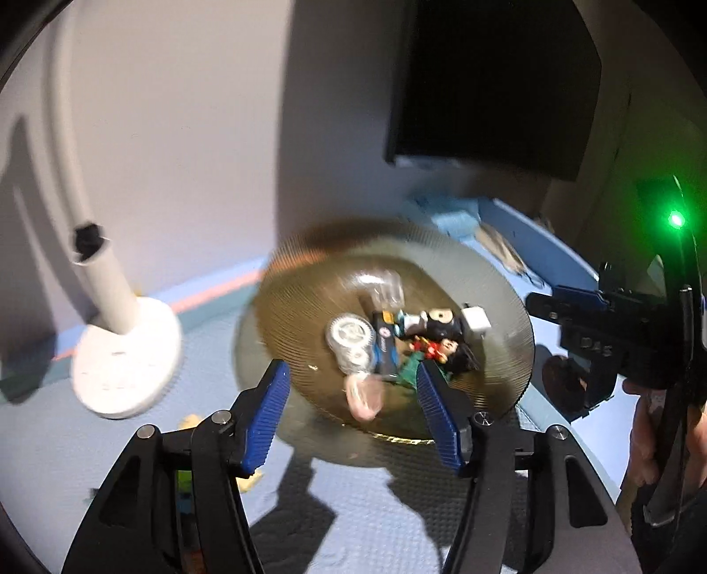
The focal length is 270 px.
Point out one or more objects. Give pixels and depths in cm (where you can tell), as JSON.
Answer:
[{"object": "ribbed amber glass bowl", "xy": [499, 282]}, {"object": "white gear-like spool", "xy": [350, 333], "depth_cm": 26.7}, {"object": "white cube", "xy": [477, 319], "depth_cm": 26.3}]

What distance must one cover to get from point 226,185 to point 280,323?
7.13 inches

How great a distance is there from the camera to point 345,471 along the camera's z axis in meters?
0.183

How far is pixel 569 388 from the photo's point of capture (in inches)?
9.70

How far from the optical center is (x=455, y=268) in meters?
0.328

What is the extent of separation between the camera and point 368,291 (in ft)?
1.069

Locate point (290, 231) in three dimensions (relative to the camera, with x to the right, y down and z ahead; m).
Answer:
(-0.087, -0.091, 0.378)

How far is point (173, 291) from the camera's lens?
30.6 centimetres

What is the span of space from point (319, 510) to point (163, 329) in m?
0.231

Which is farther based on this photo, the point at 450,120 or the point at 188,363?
the point at 450,120

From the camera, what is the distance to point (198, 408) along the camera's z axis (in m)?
0.202

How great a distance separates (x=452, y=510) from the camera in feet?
0.518

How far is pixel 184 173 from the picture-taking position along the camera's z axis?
0.237 meters

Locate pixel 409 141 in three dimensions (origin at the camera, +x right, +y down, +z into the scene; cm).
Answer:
(6.5, -16.6, 25.6)

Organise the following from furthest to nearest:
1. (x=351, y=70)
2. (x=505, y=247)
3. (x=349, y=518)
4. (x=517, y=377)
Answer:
1. (x=505, y=247)
2. (x=351, y=70)
3. (x=517, y=377)
4. (x=349, y=518)

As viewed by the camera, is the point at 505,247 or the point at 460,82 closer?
the point at 460,82

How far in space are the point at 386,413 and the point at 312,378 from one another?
2.77 inches

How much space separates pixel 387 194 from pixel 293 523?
1.512 feet
